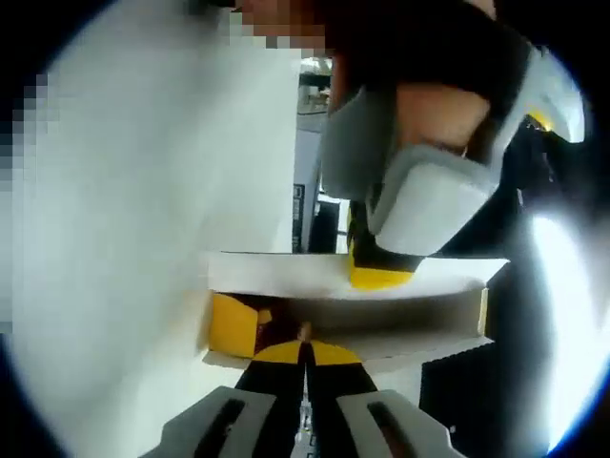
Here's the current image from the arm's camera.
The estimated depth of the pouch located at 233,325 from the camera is 0.117 metres.
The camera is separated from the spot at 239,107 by 0.110 metres.
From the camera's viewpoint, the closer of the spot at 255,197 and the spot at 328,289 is the spot at 328,289.
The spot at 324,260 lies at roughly 0.109 metres from the camera.
